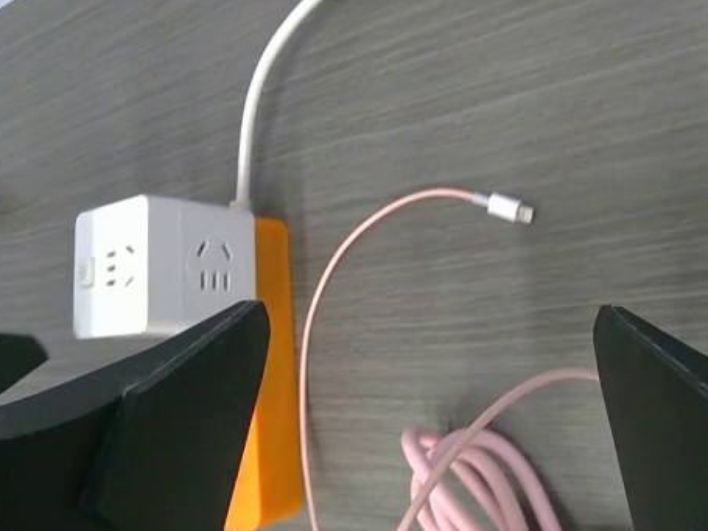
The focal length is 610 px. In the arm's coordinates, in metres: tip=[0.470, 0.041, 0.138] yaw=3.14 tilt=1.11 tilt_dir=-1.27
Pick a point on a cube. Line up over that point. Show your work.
Cube: pixel (157, 268)
Spot straight below the gripper: (580, 325)
Error right in the image ≈ -0.153 m
Error up in the image ≈ 0.022 m
Image right, in the arm's axes = (cos(yaw), sin(yaw)) = (cos(3.14), sin(3.14)) = (-1.000, 0.002)
Image up, in the arm's axes = (-sin(yaw), cos(yaw)) = (-0.002, -1.000)
Move = error right × image right + error up × image up = -0.153 × (-1.000, 0.002) + 0.022 × (-0.002, -1.000) = (0.153, -0.022) m
New position = tip + move = (0.470, 0.041) + (0.153, -0.022) = (0.623, 0.019) m
Length of the move = √(0.153² + (-0.022)²) = 0.155 m
Lined up before the move (within 0.02 m)? 0.155 ≥ 0.02, so no
